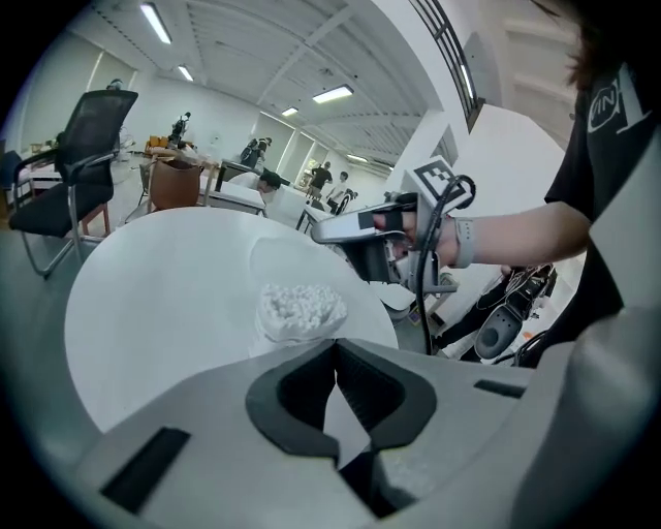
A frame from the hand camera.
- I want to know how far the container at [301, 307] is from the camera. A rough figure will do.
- roughly 11 cm
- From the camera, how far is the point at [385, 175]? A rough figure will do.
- roughly 446 cm
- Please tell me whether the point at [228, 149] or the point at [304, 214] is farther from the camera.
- the point at [228, 149]
